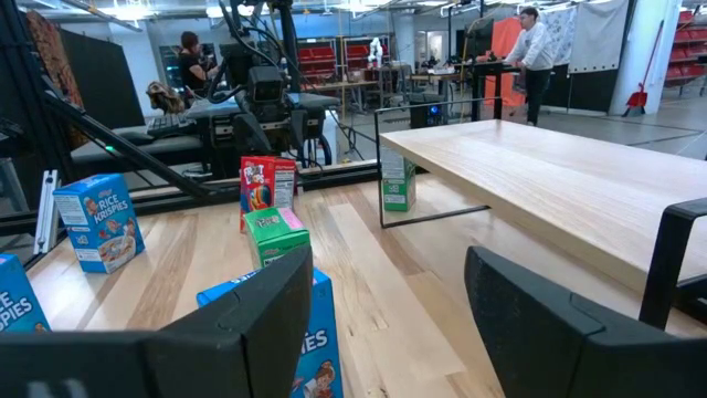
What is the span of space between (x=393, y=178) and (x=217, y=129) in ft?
0.964

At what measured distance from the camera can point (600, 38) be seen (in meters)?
4.053

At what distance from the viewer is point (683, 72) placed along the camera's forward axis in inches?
175.60

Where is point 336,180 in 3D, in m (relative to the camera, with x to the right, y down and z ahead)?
(-0.042, -0.040, 0.703)

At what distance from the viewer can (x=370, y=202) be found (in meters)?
0.620

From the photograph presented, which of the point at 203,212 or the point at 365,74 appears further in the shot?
the point at 365,74

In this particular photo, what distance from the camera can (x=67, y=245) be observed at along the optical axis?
1.738 feet

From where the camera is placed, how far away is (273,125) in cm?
57.6

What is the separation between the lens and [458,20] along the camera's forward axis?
13.083 ft

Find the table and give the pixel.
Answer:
(497, 66)

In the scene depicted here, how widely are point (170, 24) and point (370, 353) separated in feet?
13.802

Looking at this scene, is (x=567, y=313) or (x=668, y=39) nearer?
(x=567, y=313)

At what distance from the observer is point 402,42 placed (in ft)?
13.038

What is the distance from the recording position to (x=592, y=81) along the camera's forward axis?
4.285 meters

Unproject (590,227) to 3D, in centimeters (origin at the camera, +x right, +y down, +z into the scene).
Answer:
(13.4, 1.5, 20.4)

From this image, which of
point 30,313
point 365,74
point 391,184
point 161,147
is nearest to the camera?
point 30,313

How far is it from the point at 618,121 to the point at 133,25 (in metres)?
5.422

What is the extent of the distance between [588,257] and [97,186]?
0.542 metres
